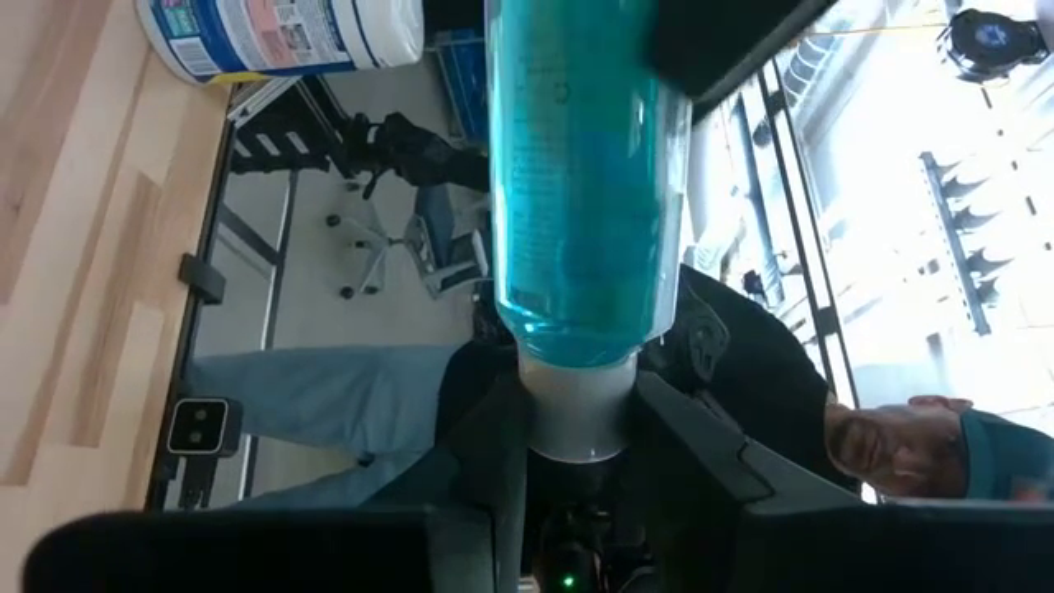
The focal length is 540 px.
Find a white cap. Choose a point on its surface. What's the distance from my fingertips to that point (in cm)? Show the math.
Where the fingertips would meet: at (579, 395), depth ~ 11.0 cm
White cap: at (580, 397), depth ~ 9.5 cm
Ahead = object depth - fingertip depth = 9.5 - 11.0 = -1.5 cm
Right of the fingertips ~ -0.1 cm
Down from the fingertips ~ -0.2 cm
Total distance = sqrt(ahead**2 + right**2 + down**2) = sqrt((-1.5)**2 + (-0.1)**2 + (-0.2)**2) = 1.5 cm
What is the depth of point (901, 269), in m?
2.40
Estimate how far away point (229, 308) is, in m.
1.92
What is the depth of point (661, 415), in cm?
8.4
